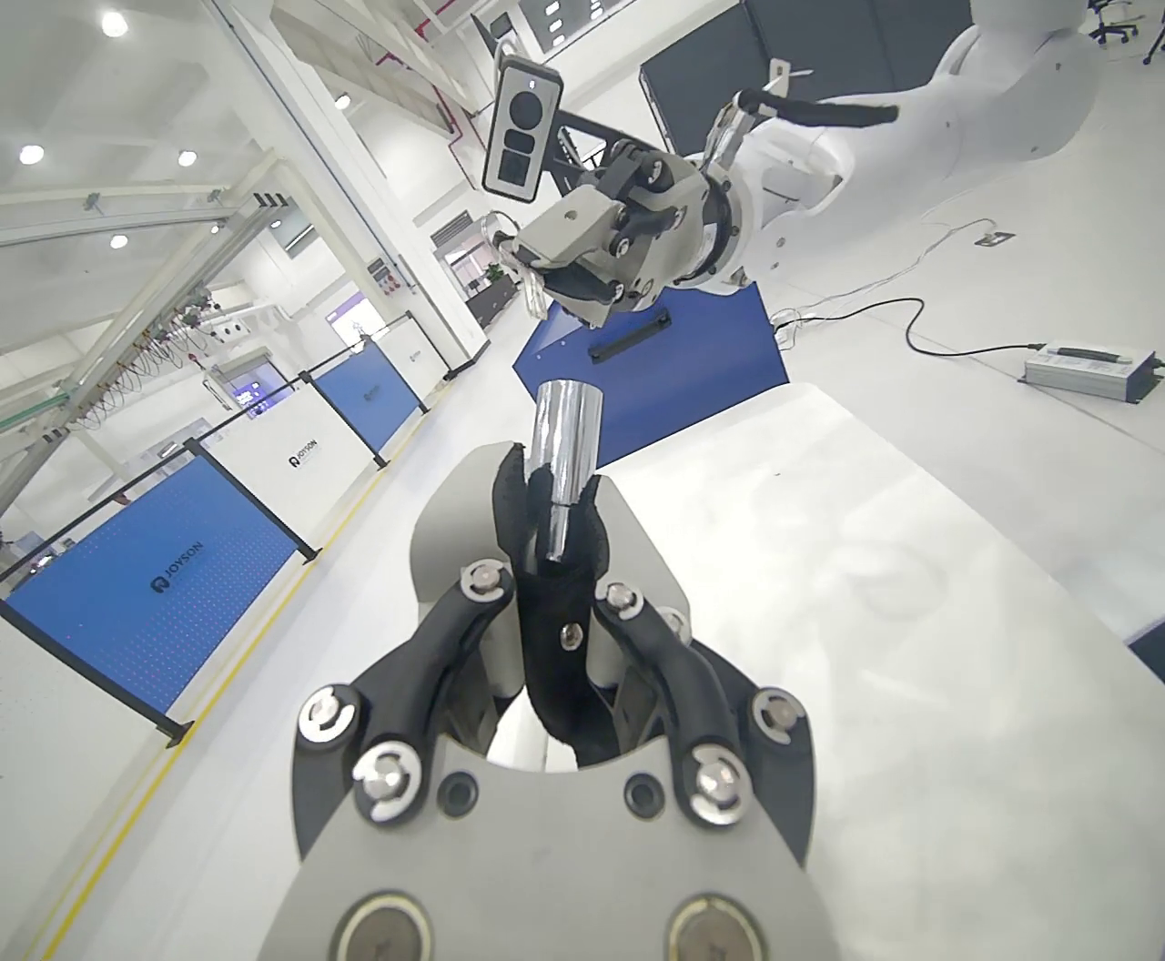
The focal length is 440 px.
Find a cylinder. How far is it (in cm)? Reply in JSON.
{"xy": [568, 419], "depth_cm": 13.2}
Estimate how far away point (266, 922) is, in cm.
107.8
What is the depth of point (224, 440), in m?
3.30
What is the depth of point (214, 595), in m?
2.90
